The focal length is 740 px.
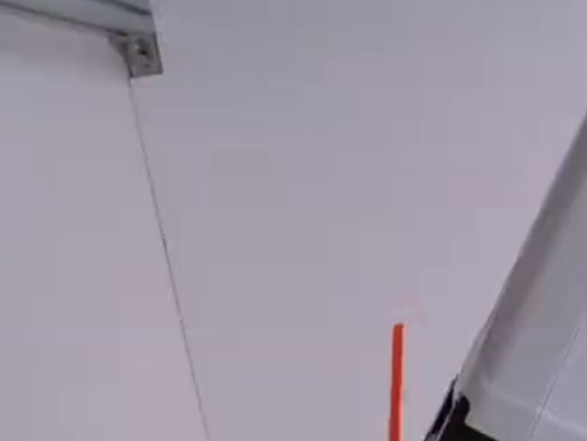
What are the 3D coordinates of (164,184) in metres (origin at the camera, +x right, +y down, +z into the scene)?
(-0.139, -0.038, 0.839)

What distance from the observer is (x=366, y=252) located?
80.6 centimetres

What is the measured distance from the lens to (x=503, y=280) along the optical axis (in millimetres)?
780

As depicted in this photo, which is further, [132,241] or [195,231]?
[195,231]

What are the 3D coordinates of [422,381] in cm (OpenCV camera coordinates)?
(14.7, 18.3, 81.6)

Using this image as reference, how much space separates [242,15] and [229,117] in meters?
0.10

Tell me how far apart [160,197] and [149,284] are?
0.10 m

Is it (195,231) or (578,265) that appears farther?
(195,231)

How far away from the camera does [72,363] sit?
0.62 m

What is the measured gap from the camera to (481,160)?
0.77m

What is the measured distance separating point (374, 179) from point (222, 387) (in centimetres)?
30.0

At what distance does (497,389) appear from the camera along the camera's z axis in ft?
0.85

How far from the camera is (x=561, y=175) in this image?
26.8cm

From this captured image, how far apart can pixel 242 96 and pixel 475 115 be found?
247mm

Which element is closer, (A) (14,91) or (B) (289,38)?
(A) (14,91)

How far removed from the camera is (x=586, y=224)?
25.2 centimetres

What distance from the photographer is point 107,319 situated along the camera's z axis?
69.5cm
